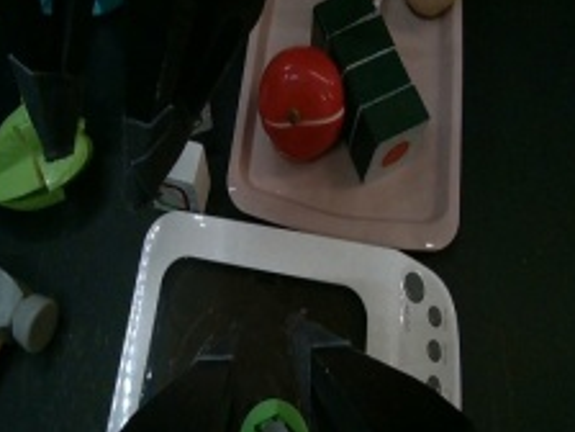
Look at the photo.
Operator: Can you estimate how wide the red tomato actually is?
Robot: Best guess: 5.3 cm.
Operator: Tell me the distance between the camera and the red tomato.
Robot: Approximately 24.0 cm.
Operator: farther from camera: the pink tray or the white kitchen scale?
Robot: My answer is the pink tray.
